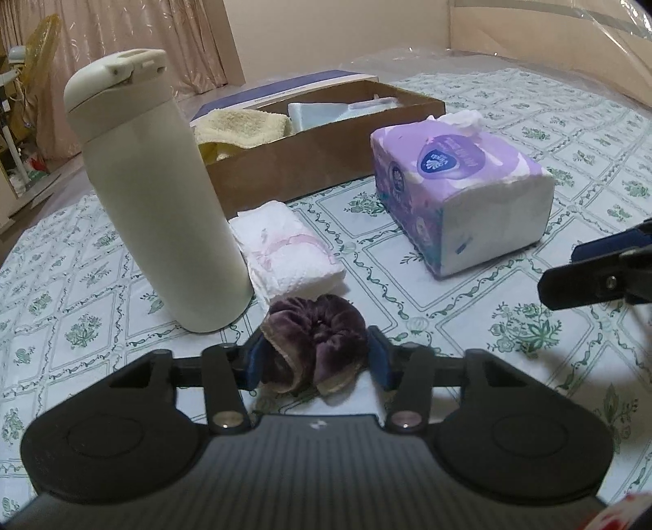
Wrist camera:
purple velvet scrunchie pixel: column 313, row 339
distance the spot at pixel column 539, row 376 to the spot at pixel column 534, row 311: 5 centimeters
depth of the spot at pixel column 435, row 486: 4 centimeters
open brown cardboard box position in the image: column 309, row 159
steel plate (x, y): not visible
